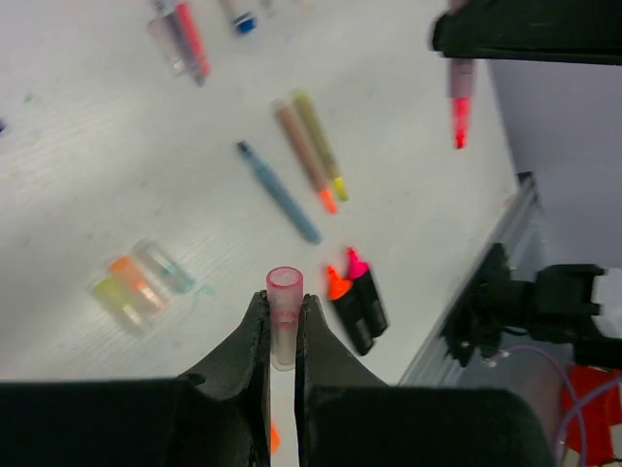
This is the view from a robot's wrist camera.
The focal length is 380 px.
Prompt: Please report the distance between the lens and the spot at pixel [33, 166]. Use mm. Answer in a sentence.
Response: The z-distance from the camera to the spot at pixel [33, 166] is 196 mm.

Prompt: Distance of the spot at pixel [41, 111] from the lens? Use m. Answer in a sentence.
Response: Looking through the camera, the spot at pixel [41, 111] is about 0.199 m away.

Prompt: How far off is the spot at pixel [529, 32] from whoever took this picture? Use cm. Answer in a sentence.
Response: In camera coordinates, the spot at pixel [529, 32] has a depth of 15.2 cm.

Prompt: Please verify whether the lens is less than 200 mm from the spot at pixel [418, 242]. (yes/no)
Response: no

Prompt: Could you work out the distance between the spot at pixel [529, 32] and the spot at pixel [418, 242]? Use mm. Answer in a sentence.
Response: The distance separating the spot at pixel [529, 32] and the spot at pixel [418, 242] is roughly 308 mm.

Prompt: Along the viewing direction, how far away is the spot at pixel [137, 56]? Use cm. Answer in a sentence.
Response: From where the picture was taken, the spot at pixel [137, 56] is about 23.2 cm away.

